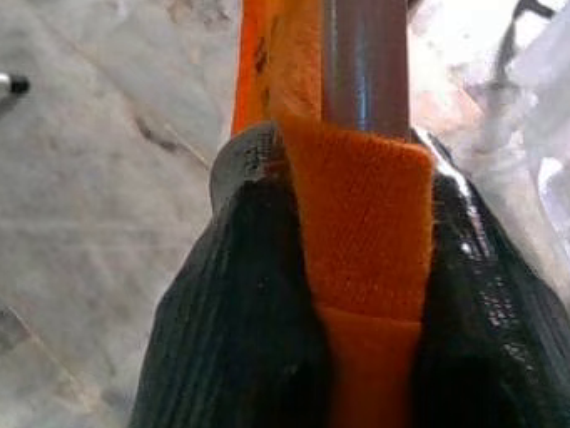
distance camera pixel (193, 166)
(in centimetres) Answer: 93.5
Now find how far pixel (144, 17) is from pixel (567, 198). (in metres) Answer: 0.679
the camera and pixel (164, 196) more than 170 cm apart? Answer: No
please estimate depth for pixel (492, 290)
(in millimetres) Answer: 62
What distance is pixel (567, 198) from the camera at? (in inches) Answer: 34.5
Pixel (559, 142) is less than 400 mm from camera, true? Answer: No
